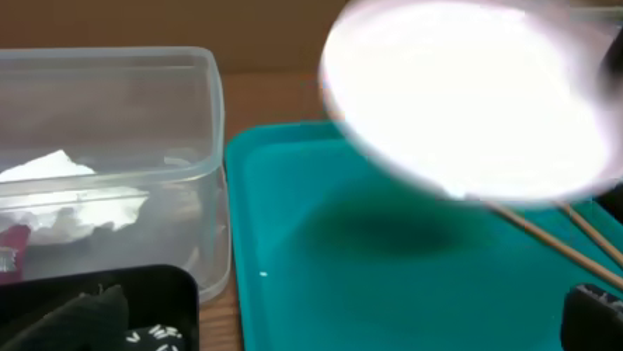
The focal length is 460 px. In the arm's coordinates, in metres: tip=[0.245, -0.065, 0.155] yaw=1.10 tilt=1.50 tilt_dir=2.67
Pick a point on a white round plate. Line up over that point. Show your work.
White round plate: pixel (467, 103)
Spot straight below the gripper: below the image
Gap right in the image ~ 0.073 m
Gap up in the image ~ 0.175 m
Image right, in the arm's axes = (cos(yaw), sin(yaw)) = (cos(1.10), sin(1.10)) = (0.454, 0.891)
Image up, in the arm's axes = (-sin(yaw), cos(yaw)) = (-0.891, 0.454)
Move = gap right * image right + gap up * image up = 0.073 * (0.454, 0.891) + 0.175 * (-0.891, 0.454) = (-0.123, 0.144) m
New position = tip + move = (0.245, -0.065) + (-0.123, 0.144) = (0.122, 0.079) m
Length of the move = sqrt((-0.123)**2 + 0.144**2) = 0.189 m
Lined up before the move (within 0.02 m)? 0.189 >= 0.02, so no
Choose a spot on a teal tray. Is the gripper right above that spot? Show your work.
Teal tray: pixel (403, 292)
Spot straight below the gripper: below the image
Gap right in the image ~ 0.054 m
Gap up in the image ~ 0.151 m
Image right, in the arm's axes = (cos(yaw), sin(yaw)) = (cos(1.10), sin(1.10)) = (0.454, 0.891)
Image up, in the arm's axes = (-sin(yaw), cos(yaw)) = (-0.891, 0.454)
Move = gap right * image right + gap up * image up = 0.054 * (0.454, 0.891) + 0.151 * (-0.891, 0.454) = (-0.110, 0.117) m
New position = tip + move = (0.245, -0.065) + (-0.110, 0.117) = (0.135, 0.052) m
Length of the move = sqrt((-0.110)**2 + 0.117**2) = 0.161 m
Lined up (within 0.02 m)? 0.161 >= 0.02, so no
